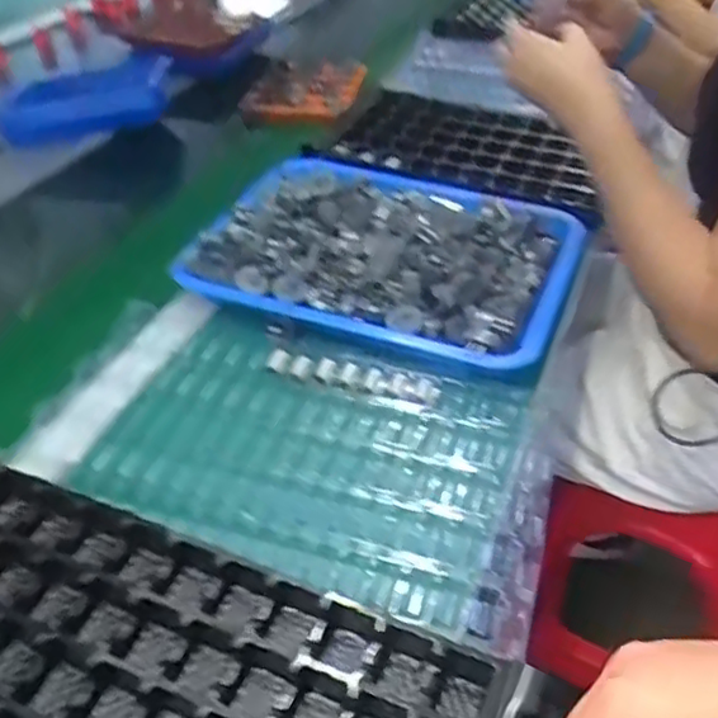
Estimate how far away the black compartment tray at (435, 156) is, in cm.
86.3
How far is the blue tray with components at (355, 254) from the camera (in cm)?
70.4
